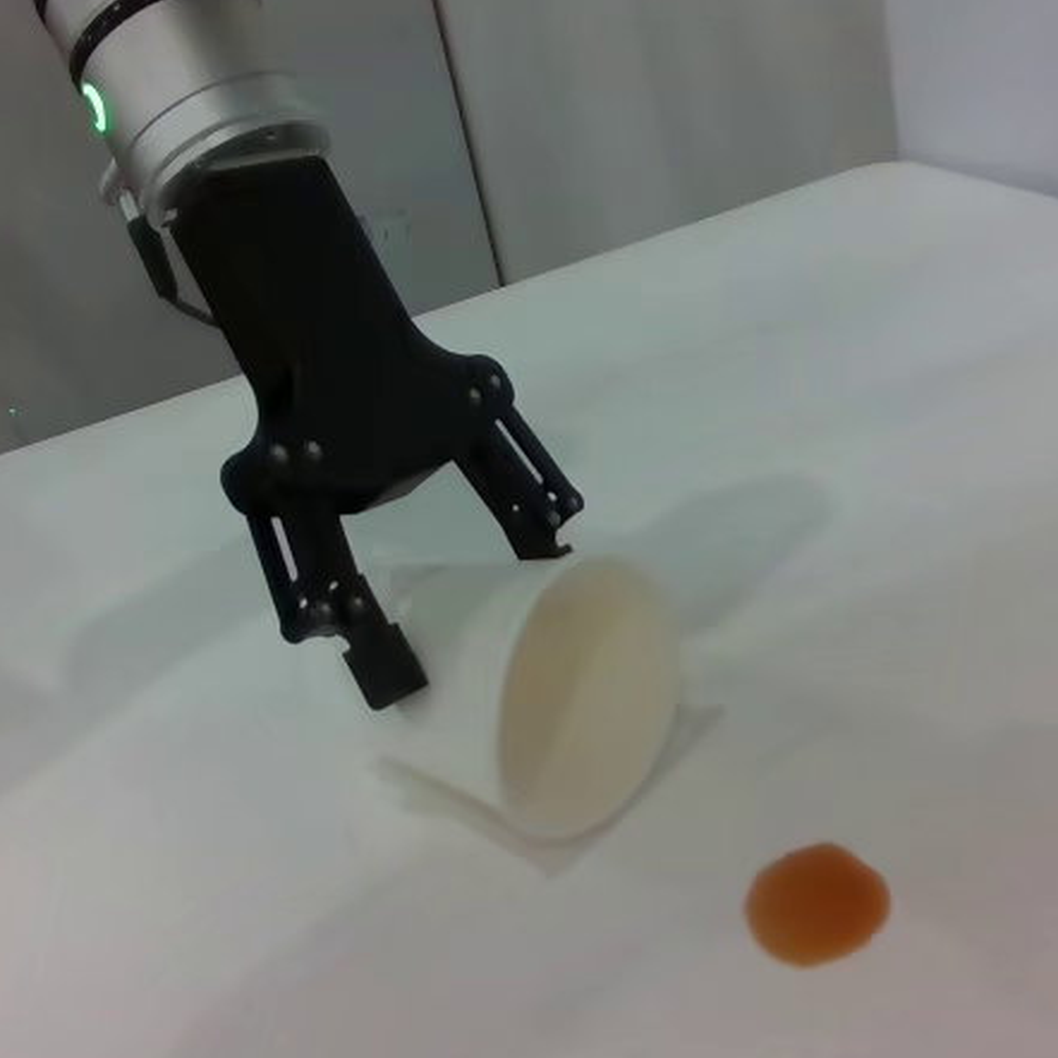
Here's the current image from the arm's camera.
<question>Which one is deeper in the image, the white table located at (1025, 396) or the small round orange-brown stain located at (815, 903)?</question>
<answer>white table</answer>
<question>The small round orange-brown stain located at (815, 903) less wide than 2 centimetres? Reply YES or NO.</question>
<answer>NO</answer>
